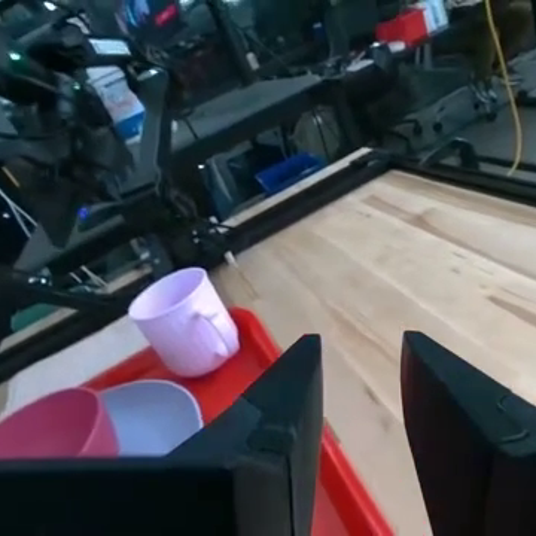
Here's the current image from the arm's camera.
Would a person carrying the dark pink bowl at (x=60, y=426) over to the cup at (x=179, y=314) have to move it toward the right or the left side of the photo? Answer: right
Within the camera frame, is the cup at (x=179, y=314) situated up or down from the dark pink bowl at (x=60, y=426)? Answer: up
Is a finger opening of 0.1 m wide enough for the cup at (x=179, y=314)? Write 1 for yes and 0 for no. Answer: 1
